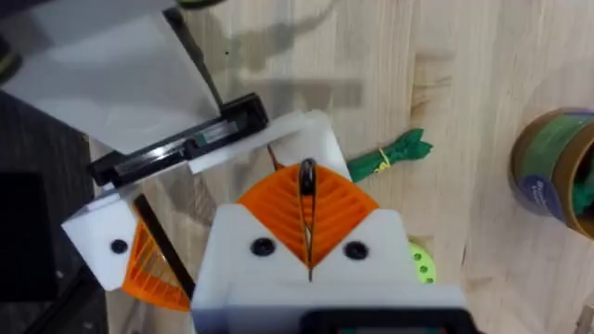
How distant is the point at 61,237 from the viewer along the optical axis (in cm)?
121.2

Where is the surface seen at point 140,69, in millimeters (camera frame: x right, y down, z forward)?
(-64, -37, 135)

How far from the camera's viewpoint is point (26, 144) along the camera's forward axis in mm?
1146

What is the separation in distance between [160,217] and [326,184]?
0.940 feet

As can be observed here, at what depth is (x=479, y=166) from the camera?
417 millimetres

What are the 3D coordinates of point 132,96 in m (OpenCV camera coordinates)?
(-0.073, -0.028, 0.146)

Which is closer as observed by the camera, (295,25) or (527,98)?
(295,25)

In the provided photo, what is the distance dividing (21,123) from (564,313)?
58.93 inches

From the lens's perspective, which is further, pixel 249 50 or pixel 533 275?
pixel 533 275

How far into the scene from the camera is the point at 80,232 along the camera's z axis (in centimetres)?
20.4

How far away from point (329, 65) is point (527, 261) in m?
0.37

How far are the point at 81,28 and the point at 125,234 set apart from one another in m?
0.14

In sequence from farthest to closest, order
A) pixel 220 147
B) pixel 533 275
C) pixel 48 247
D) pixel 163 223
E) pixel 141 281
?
1. pixel 48 247
2. pixel 533 275
3. pixel 163 223
4. pixel 141 281
5. pixel 220 147

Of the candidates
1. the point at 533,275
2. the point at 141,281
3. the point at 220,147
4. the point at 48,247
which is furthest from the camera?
the point at 48,247

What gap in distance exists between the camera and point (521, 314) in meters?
0.47

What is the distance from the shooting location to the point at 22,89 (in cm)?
11.8

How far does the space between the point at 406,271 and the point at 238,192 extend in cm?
29.7

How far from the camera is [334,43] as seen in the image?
371 mm

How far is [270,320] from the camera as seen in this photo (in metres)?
0.10

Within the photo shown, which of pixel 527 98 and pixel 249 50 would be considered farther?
pixel 527 98

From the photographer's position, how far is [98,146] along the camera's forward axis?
1.222ft

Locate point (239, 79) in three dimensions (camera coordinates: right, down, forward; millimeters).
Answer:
(-67, -91, 371)

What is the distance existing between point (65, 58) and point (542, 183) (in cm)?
41.9
